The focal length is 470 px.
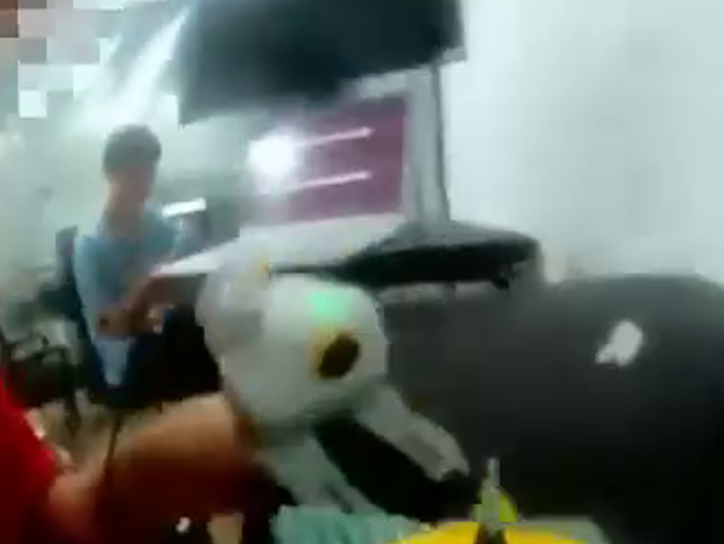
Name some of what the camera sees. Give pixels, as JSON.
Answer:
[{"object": "seated person", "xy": [127, 254]}]

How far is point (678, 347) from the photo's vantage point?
402 mm

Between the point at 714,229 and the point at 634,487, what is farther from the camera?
the point at 714,229

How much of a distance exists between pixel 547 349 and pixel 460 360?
0.094m

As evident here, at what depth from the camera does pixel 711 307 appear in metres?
0.512

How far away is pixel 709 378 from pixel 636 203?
65.5 cm

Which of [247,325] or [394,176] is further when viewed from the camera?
[394,176]

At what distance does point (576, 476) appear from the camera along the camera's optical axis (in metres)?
0.240

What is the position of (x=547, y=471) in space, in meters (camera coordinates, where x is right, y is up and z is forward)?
(0.109, -0.123, 0.252)

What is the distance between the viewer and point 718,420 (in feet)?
0.824

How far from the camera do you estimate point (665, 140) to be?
73.0 cm

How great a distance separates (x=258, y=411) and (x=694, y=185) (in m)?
0.813

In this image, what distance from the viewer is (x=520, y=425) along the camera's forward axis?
315 mm

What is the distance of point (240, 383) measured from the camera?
0.662 feet

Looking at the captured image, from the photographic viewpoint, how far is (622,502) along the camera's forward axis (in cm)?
20.3

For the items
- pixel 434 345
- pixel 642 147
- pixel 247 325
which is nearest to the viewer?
pixel 247 325

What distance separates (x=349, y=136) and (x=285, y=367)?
717 millimetres

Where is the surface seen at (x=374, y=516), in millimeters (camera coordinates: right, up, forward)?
(1, -104, 183)
